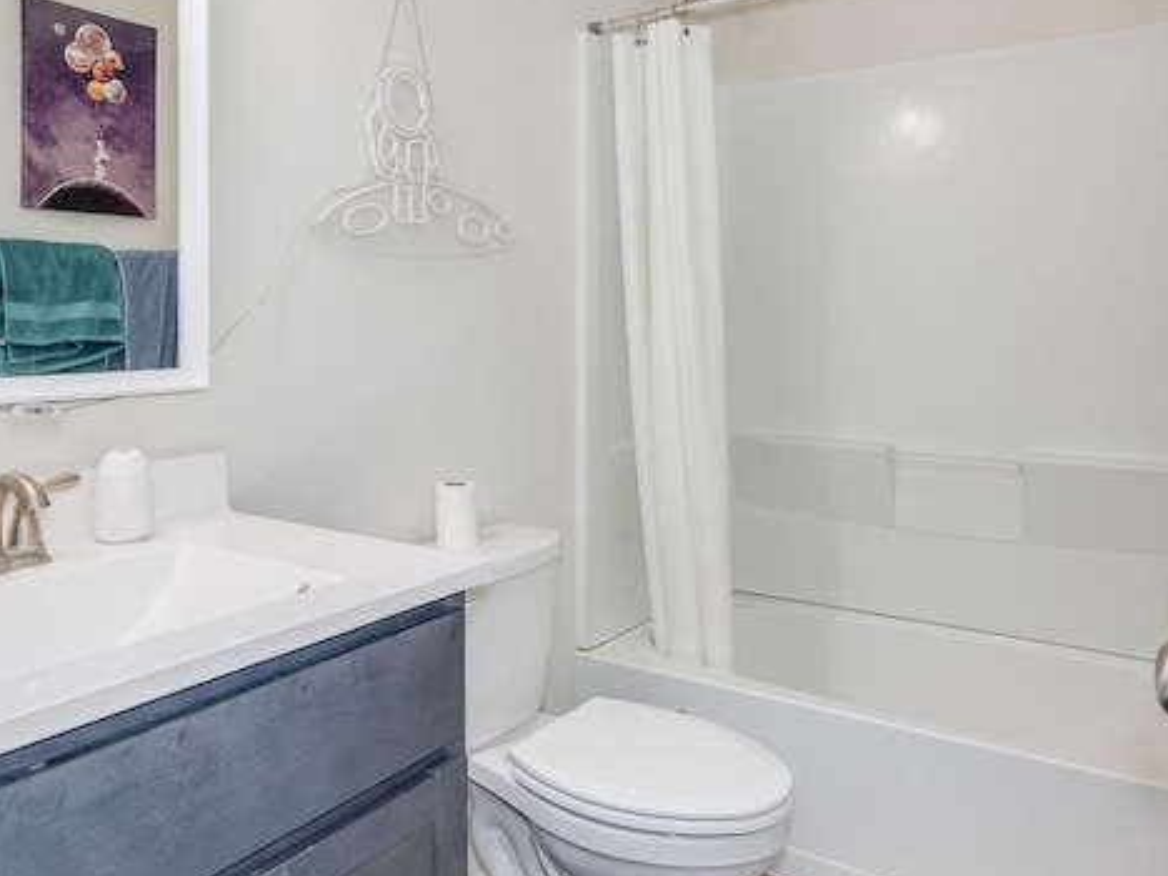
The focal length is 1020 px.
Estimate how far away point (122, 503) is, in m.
1.377
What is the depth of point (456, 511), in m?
1.886
